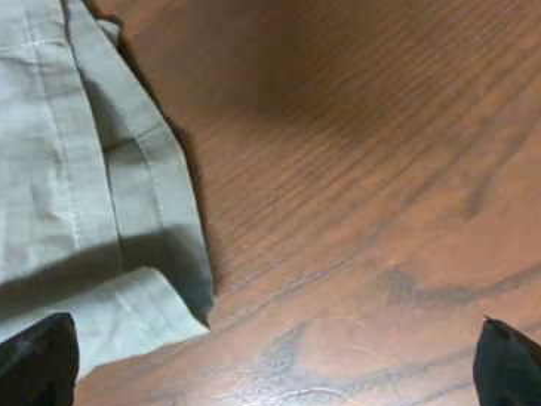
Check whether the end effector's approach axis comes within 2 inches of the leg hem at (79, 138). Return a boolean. False
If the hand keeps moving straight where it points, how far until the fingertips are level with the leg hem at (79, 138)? 0.177 meters
